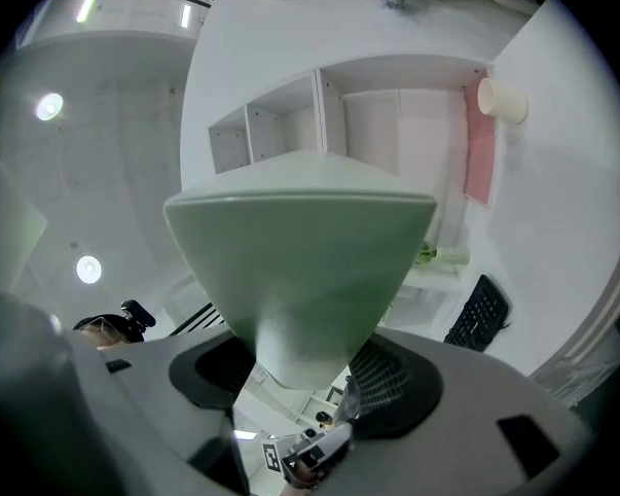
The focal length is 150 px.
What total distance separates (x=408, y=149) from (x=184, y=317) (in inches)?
198.80

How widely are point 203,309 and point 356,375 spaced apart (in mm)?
3309

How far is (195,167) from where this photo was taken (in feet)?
3.722

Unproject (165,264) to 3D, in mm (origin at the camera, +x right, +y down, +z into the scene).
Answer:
(-3654, 431, 3038)

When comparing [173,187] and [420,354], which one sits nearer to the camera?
[420,354]

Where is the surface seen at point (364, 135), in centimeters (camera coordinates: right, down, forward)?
(22.5, -45.7, 53.8)

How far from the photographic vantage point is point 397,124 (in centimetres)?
45.9

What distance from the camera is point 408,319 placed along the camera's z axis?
24.57 inches

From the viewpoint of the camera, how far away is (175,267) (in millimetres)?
3247

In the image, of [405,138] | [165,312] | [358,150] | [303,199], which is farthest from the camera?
[165,312]

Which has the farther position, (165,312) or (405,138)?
(165,312)

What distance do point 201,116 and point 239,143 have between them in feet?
2.052

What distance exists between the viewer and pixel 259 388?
2062mm

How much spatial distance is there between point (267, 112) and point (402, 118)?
557mm

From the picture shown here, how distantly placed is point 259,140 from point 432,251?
777 mm

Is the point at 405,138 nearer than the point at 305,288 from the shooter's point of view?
No

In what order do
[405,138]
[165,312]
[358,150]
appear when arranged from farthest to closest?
[165,312], [358,150], [405,138]

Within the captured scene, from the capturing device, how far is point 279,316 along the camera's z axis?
0.048 metres

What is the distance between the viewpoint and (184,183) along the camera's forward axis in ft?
4.499

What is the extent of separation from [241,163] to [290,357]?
3.288ft

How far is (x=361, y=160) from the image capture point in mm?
590

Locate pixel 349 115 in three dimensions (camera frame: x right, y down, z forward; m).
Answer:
(0.167, -0.547, 0.525)

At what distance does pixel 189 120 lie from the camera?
92.6 centimetres
